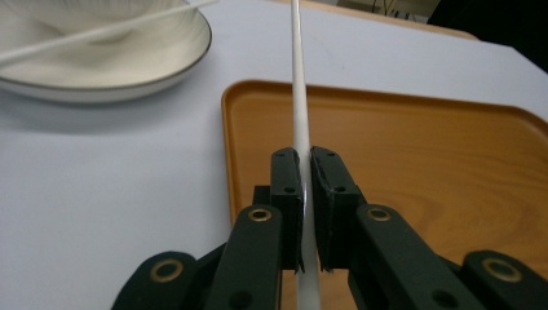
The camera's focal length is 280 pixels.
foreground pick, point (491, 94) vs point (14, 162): point (14, 162)
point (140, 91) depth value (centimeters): 18.2
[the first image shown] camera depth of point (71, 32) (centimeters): 20.5
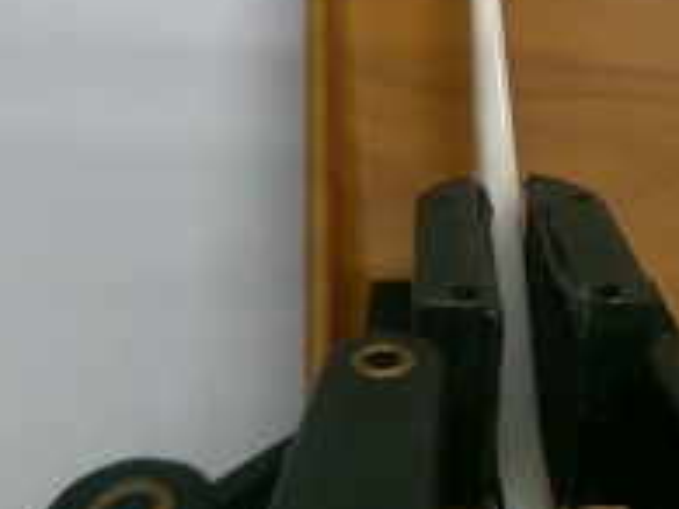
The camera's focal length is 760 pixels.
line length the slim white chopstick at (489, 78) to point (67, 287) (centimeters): 7.5
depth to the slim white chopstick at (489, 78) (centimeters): 12.9
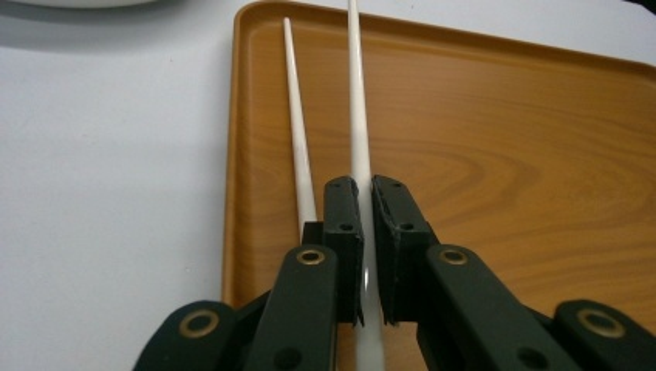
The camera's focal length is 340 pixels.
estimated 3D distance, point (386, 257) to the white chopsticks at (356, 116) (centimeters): 8.0
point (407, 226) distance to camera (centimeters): 7.8
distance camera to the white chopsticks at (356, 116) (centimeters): 14.7
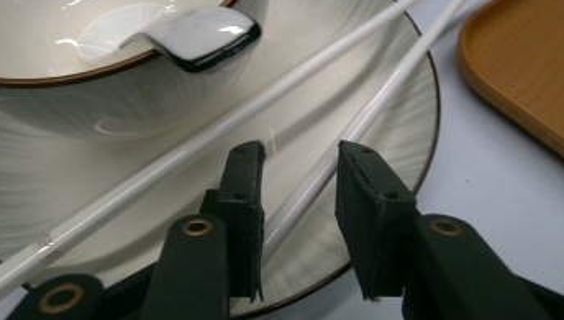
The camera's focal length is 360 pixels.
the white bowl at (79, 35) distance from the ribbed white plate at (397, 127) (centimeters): 13.4
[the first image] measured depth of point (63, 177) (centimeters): 16.0
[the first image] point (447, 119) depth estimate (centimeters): 29.9
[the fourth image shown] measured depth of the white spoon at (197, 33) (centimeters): 6.6
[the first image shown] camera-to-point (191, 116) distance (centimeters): 21.6
